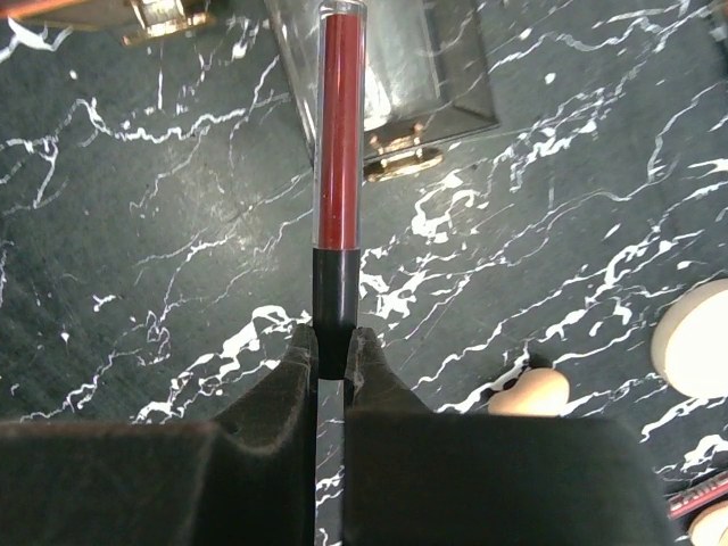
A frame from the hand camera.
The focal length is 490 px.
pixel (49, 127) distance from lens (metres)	0.250
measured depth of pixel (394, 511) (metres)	0.030
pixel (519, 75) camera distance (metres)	0.261
